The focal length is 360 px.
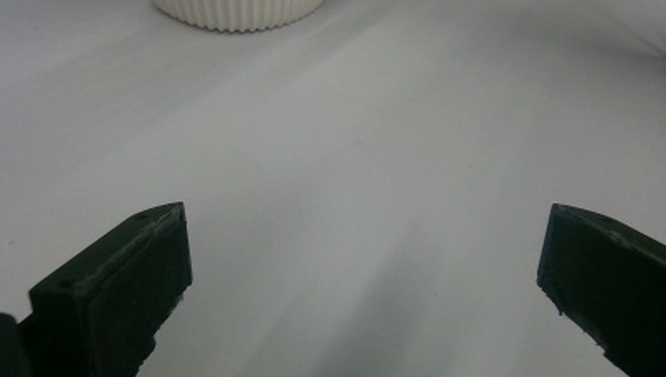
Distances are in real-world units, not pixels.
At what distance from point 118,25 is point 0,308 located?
0.194 meters

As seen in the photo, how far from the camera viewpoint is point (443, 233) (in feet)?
0.578

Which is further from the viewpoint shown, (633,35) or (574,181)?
(633,35)

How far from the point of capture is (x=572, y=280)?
0.083 m

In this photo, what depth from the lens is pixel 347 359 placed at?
0.443 ft

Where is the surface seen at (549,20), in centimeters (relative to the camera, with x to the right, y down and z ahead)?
(20.7, -16.1, 34.3)

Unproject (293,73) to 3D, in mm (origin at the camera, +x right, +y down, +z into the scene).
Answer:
(-26, -76, 237)

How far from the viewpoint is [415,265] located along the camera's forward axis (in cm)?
16.4

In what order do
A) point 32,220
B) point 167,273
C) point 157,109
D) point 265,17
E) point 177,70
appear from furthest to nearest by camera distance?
point 265,17
point 177,70
point 157,109
point 32,220
point 167,273

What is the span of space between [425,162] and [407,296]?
3.23 inches

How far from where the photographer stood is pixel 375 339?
141 mm

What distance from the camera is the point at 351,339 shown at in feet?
0.458

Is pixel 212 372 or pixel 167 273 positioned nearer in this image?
pixel 167 273

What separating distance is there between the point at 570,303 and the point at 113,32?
0.941ft

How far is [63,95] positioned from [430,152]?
20.9cm

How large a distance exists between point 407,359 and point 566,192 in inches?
5.54

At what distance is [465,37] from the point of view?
11.81 inches

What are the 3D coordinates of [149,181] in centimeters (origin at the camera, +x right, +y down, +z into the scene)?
(-8.8, -0.4, 17.1)

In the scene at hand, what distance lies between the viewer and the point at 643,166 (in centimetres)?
22.9

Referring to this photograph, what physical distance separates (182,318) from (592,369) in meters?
0.166

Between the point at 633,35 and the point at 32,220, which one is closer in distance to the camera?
the point at 32,220

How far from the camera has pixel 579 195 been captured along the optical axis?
0.205 meters

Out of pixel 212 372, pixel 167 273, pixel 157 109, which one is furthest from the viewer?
pixel 157 109
